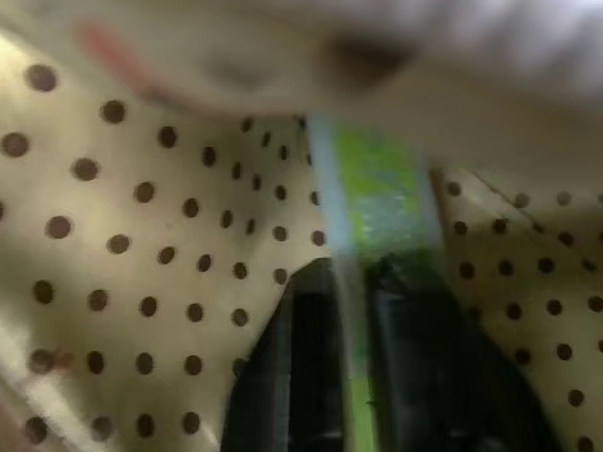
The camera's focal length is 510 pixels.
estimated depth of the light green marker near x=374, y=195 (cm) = 8.8
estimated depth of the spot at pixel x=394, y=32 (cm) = 5.7
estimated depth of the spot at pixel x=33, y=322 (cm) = 7.8
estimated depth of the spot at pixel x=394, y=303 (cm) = 7.1
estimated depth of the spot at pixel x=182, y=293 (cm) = 9.0
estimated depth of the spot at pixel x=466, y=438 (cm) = 6.0
